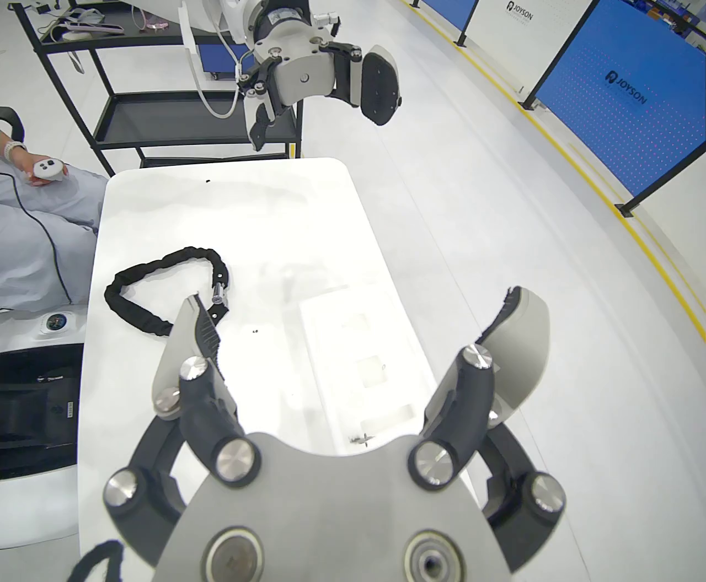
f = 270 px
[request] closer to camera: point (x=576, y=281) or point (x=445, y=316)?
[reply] point (x=445, y=316)
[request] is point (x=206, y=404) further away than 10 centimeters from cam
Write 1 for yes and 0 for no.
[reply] 0
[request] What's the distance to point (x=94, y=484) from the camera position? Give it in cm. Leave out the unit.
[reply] 34.3
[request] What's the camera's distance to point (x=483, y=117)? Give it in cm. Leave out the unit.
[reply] 216.2
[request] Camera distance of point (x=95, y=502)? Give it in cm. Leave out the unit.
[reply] 33.3
